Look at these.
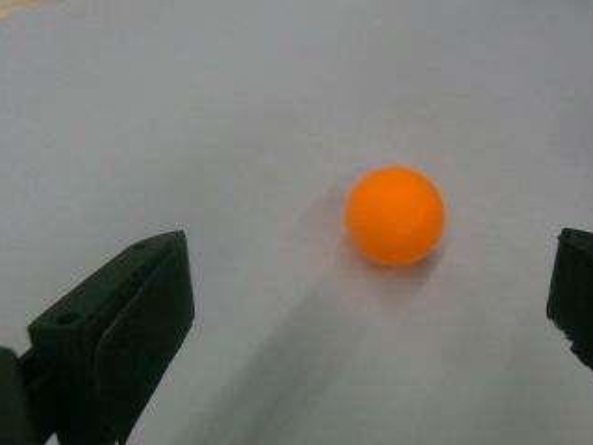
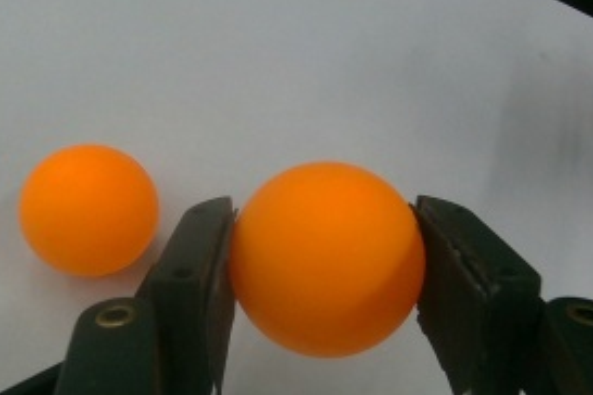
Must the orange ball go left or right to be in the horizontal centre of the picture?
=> right
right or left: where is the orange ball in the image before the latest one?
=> right
